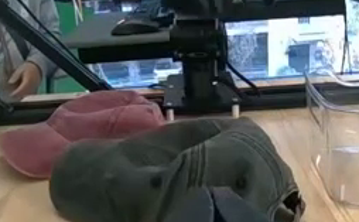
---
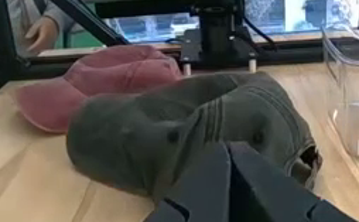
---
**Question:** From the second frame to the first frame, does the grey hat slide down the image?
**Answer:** yes

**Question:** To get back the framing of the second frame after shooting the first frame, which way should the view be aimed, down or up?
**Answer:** down

